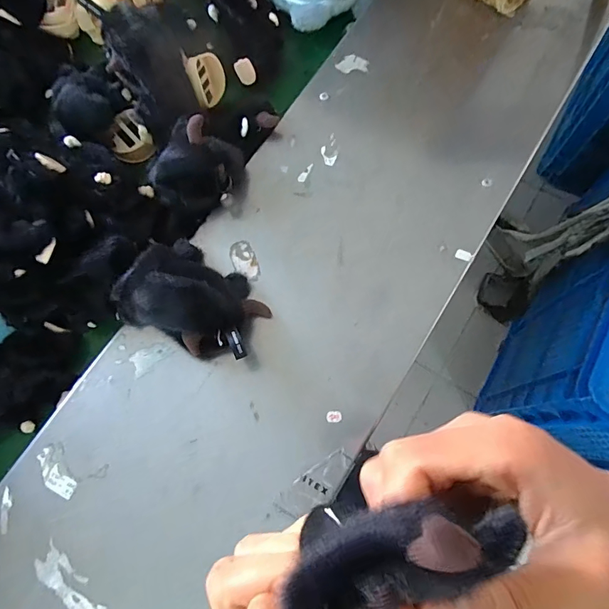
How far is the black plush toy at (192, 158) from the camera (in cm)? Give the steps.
Edges: (198, 113), (198, 216)
Actual size: about 9.7 cm
Apparent size = 216 - 113 = 103 px
Focal length: about 430 px
Distance from the camera = focal length * actual size / apparent size = 430 * 9.7 / 103 = 40.5 cm
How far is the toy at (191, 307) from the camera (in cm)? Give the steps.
Edges: (124, 272), (241, 342)
Actual size: about 11.7 cm
Apparent size = sqrt((241 - 124)^2 + (342 - 272)^2) = 136 px
Distance from the camera = focal length * actual size / apparent size = 430 * 11.7 / 136 = 37.0 cm
